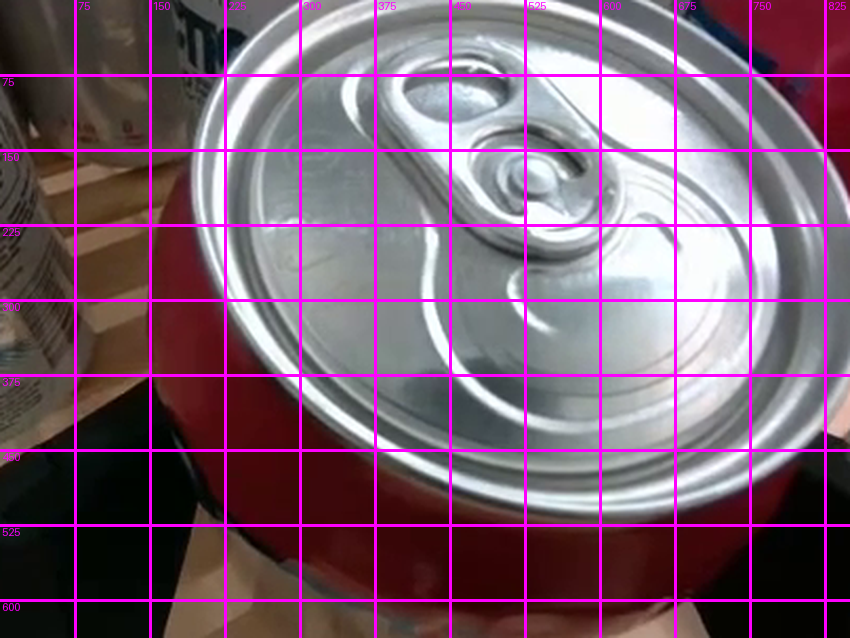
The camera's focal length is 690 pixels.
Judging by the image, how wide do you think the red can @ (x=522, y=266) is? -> 61 mm, roughly.
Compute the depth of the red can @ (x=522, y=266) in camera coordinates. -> 64 mm or so.
